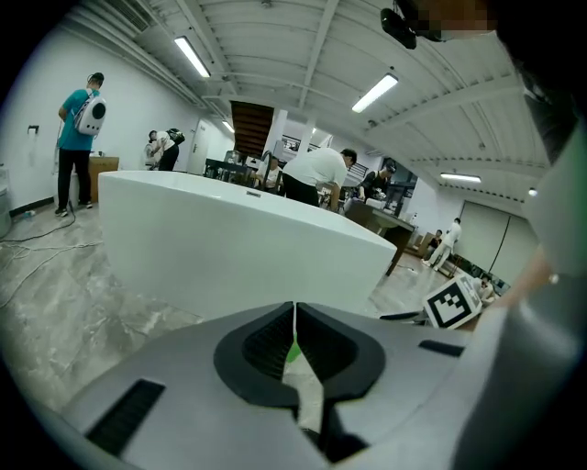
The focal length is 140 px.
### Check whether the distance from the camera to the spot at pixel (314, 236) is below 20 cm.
no

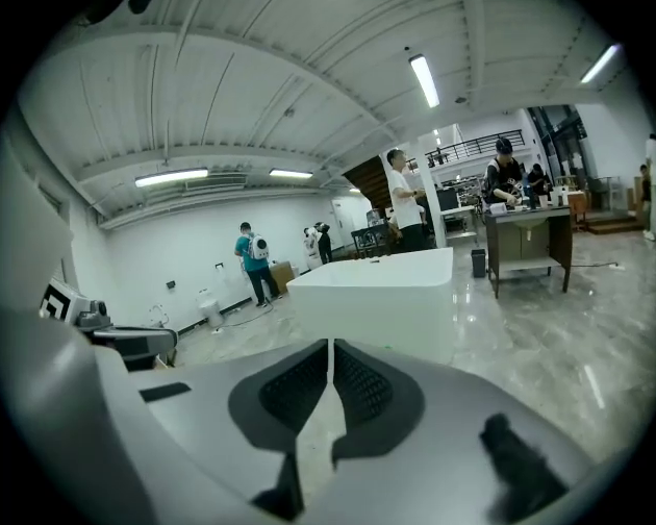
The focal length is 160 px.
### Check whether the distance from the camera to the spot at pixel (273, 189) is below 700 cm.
yes

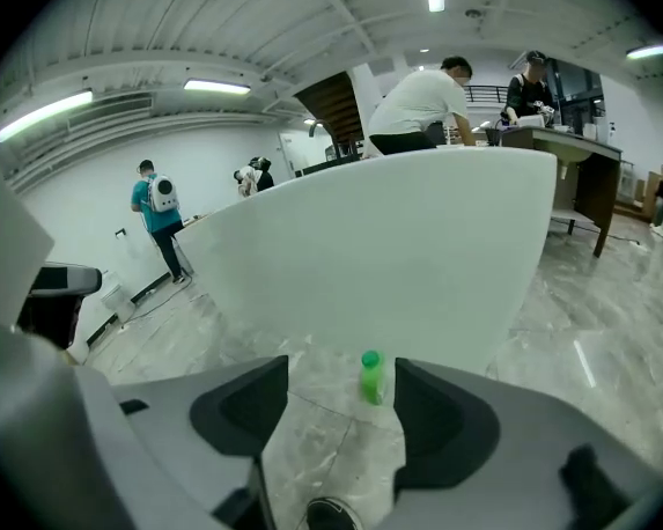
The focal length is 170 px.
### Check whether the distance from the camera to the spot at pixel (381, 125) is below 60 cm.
no

